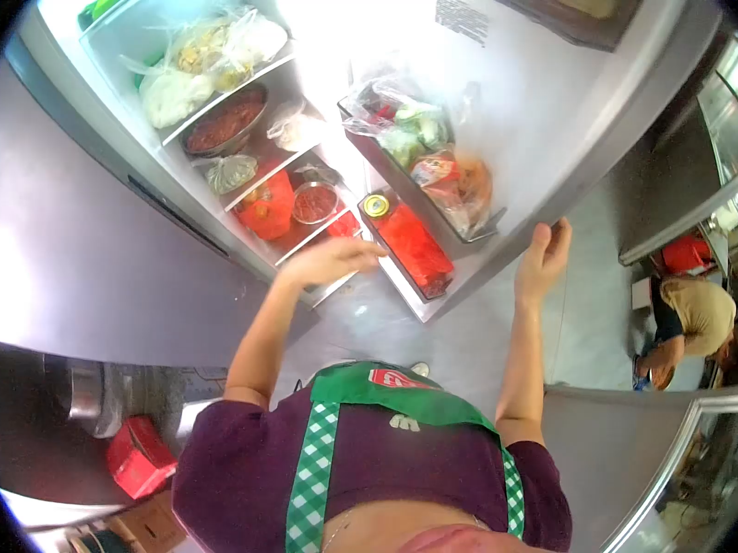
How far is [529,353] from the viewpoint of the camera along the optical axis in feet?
1.115

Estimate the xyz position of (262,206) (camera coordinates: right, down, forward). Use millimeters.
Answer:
(-318, -208, 791)

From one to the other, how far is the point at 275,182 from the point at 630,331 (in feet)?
7.659

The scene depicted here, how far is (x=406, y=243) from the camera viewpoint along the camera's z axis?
0.729 meters

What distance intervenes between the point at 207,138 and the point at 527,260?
2.554 ft

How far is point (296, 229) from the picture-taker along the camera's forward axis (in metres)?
0.935

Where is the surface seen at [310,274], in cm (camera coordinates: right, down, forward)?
(-7.8, -0.3, 37.1)

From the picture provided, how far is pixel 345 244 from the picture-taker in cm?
39.0

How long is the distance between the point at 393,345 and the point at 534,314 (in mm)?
1095

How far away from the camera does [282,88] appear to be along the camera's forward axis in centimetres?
66.7

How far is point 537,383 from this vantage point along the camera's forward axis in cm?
34.7

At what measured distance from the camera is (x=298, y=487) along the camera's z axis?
0.154m

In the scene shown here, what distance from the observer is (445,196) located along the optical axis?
339 millimetres

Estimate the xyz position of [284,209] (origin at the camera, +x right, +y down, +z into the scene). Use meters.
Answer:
(-0.261, -0.205, 0.833)

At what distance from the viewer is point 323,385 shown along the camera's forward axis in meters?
0.286
